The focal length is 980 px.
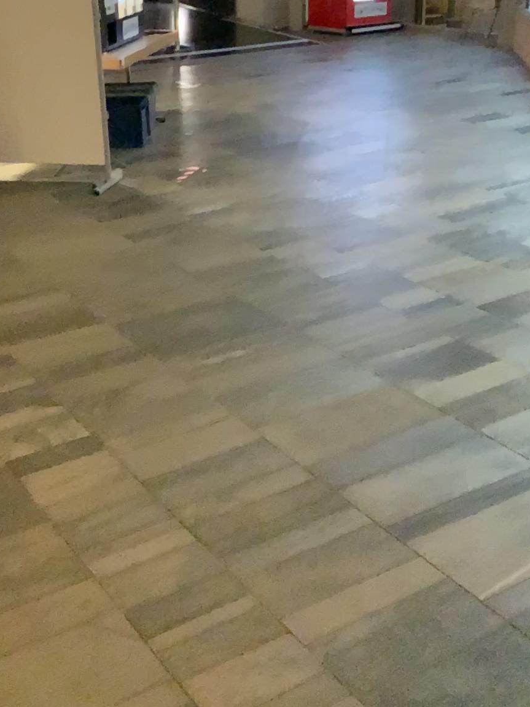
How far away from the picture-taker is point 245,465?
120 inches

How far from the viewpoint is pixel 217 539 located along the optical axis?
2706mm

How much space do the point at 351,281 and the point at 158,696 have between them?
2.59 m

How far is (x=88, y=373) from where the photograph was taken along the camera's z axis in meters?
3.65

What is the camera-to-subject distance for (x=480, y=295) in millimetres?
4258

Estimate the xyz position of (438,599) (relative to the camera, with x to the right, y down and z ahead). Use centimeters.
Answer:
(43, 60, 247)

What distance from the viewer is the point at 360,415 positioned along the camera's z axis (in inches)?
131

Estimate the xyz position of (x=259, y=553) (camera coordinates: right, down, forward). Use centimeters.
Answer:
(-2, 53, 265)

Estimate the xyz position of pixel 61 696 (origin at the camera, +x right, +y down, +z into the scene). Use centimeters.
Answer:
(-45, 75, 218)

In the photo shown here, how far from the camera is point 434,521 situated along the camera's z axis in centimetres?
277

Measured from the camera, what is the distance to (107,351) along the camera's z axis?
384cm

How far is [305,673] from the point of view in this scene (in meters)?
2.24

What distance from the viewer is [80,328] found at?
13.3 feet
